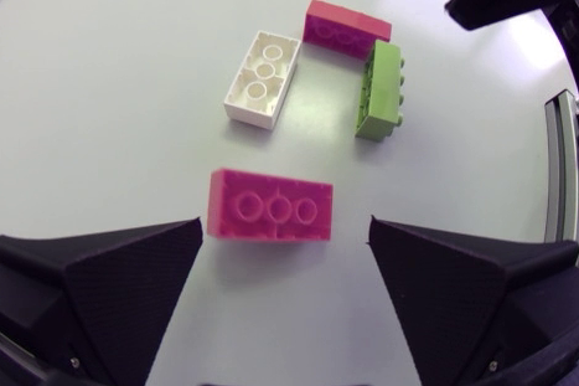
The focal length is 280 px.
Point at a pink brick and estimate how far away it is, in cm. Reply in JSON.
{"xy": [270, 204], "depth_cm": 13.4}
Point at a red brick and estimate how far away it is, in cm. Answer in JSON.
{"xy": [347, 29], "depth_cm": 18.5}
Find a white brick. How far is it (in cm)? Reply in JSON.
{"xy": [260, 77], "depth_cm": 17.5}
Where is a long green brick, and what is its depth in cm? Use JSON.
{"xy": [378, 91], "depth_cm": 16.3}
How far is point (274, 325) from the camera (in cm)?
14.6
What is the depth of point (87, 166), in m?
0.17
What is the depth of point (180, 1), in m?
0.23
